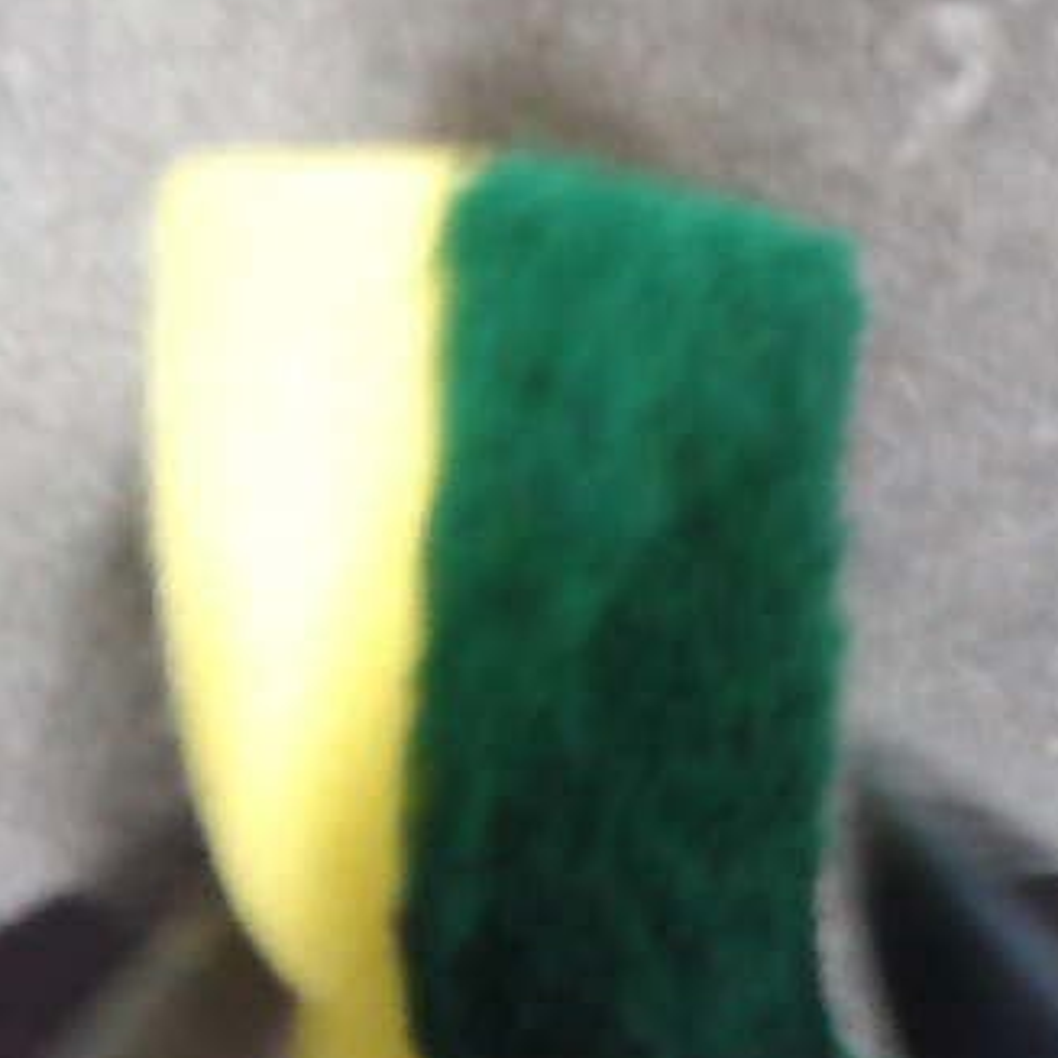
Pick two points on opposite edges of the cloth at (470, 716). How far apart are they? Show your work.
Physical size ≈ 4.8 cm
Edges: (184, 746), (840, 679)
Size in the image = √((840 − 184)² + (746 − 679)²) = 659 px
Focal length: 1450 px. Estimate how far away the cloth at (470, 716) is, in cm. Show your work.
Distance from the camera = focal length × physical size / size in the image = 1450 × 4.8 / 659 = 10.6 cm
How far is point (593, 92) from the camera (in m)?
0.135
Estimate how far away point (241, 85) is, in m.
0.129
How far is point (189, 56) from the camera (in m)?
0.129
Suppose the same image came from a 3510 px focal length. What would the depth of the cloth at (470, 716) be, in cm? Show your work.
Distance from the camera = focal length × physical size / size in the image = 3510 × 4.8 / 659 = 25.6 cm
